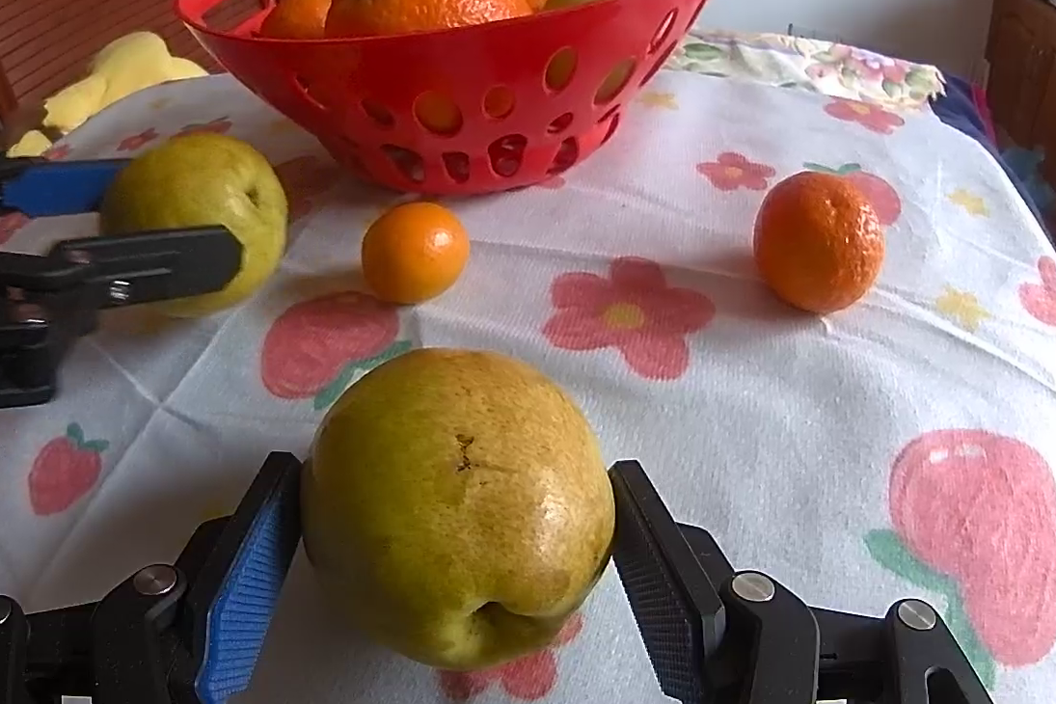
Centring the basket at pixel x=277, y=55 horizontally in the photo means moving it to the right.
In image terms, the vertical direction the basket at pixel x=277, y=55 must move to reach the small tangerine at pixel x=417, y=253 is down.
